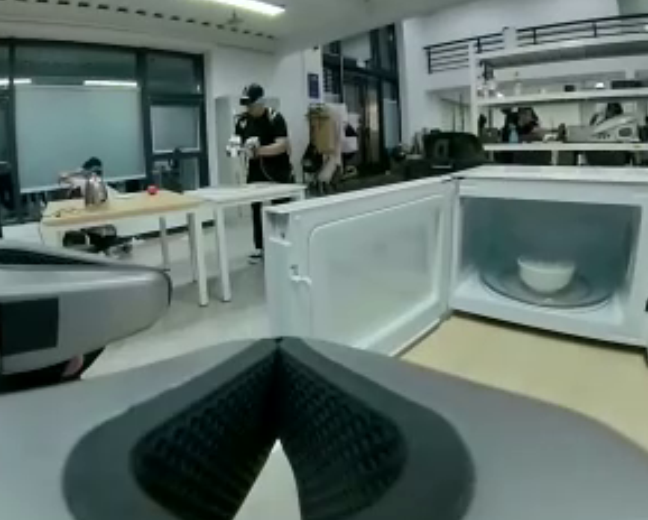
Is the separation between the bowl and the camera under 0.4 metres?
no
